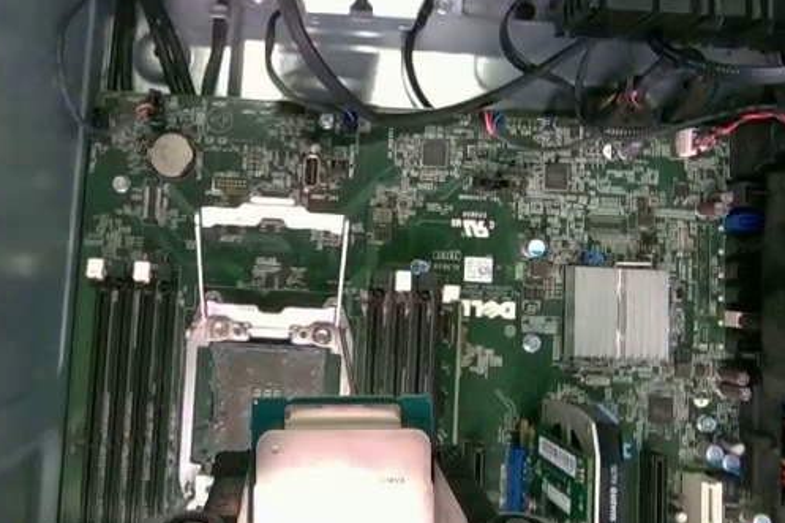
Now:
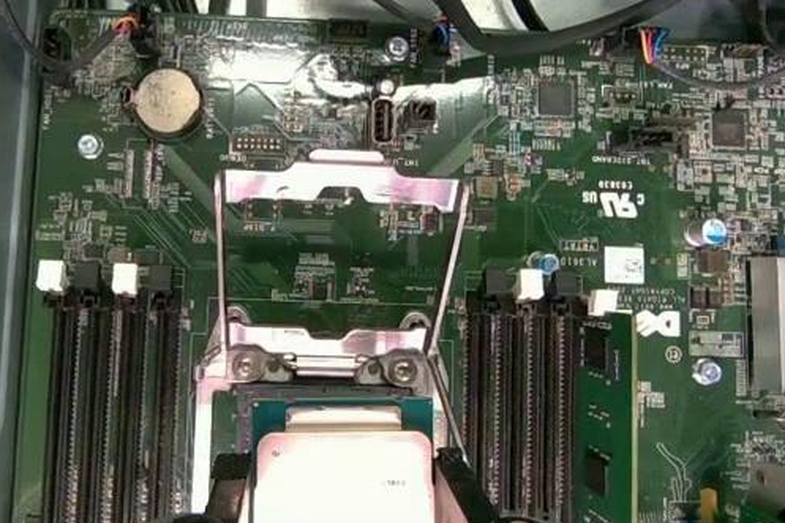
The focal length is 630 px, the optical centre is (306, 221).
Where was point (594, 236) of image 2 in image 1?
[458, 249]
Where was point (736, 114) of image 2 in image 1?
[562, 167]
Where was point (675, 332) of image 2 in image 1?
[512, 316]
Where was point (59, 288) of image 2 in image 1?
[100, 276]
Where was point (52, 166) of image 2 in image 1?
[96, 196]
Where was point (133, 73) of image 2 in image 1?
[149, 134]
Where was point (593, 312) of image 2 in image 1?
[444, 299]
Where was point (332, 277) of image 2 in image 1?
[278, 273]
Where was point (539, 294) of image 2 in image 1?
[408, 287]
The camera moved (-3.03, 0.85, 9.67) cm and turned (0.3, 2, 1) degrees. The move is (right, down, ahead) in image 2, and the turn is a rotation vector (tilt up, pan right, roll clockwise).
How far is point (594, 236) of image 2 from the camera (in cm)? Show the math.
In image 1: (458, 249)
Lens distortion: small
Without the rotation = (458, 249) rotated by (-0.3, -2, -1) degrees = (435, 250)
Disparity in x = 435 - 594 = -159 px
Pixels from centre = 435 - 306 = 129 px
Depth = (focal length · move right - pixels from centre · move ahead) / disparity = (630 · (-3.03) - 129 · 9.67) / (-159) = (-1908.9 - 1247.43) / (-159) = -3156.33 / (-159) = 19.9 cm
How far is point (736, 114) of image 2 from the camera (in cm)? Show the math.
In image 1: (562, 167)
Lens distortion: small
Without the rotation = (562, 167) rotated by (-0.3, -2, -1) degrees = (536, 167)
Disparity in x = 536 - 736 = -200 px
Pixels from centre = 536 - 306 = 230 px
Depth = (focal length · move right - pixels from centre · move ahead) / disparity = (630 · (-3.03) - 230 · 9.67) / (-200) = (-1908.9 - 2224.1) / (-200) = -4133 / (-200) = 20.7 cm
